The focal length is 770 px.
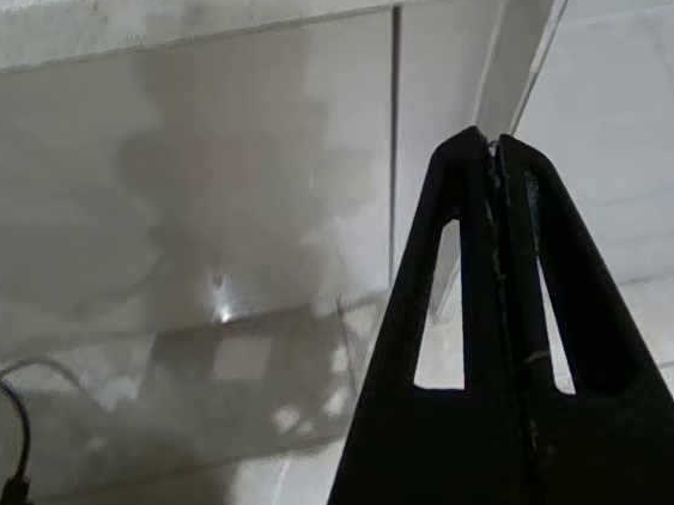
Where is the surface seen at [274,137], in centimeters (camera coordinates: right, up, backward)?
(-3.6, 7.1, -47.4)

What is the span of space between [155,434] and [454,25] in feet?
2.573

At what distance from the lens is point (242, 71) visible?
37.7 cm

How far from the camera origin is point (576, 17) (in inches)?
12.27

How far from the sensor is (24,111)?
0.393 metres

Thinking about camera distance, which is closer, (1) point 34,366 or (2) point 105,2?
(2) point 105,2

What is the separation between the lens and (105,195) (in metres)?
0.528

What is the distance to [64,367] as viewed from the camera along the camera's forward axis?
3.408 feet

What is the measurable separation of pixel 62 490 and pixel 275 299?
35.9cm

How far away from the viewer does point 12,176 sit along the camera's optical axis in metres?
0.475

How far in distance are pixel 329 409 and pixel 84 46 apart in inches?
29.85

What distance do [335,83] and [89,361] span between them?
2.406ft

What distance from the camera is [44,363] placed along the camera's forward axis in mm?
1042

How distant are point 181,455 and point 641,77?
791 millimetres

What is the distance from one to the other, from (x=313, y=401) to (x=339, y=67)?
67.6cm

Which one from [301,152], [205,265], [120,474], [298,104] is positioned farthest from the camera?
[120,474]

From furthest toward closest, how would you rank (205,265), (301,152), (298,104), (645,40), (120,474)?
1. (120,474)
2. (205,265)
3. (301,152)
4. (298,104)
5. (645,40)

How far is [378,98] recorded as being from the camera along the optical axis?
0.442 meters

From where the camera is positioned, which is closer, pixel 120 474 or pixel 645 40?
pixel 645 40

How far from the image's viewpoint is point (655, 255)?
2.837ft

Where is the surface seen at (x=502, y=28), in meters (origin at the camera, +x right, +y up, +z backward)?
(0.081, 0.110, -0.367)

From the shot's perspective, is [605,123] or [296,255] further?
[296,255]

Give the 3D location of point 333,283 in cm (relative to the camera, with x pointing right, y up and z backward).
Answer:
(-0.1, -3.4, -91.4)
